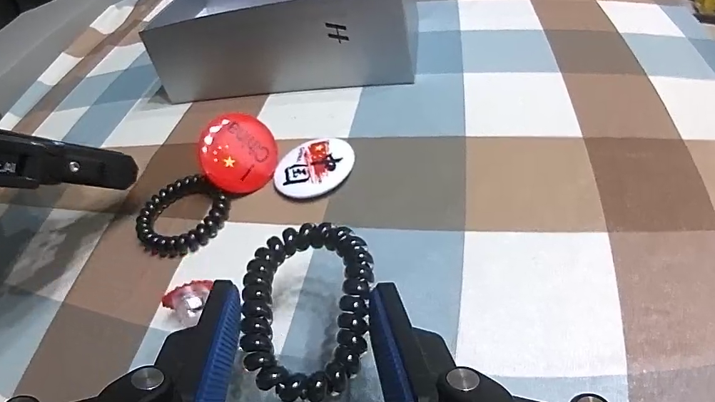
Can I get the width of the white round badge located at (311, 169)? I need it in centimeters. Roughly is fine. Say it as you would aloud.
four centimetres

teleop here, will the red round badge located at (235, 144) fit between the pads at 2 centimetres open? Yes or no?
no

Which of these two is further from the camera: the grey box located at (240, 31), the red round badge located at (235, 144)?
the grey box

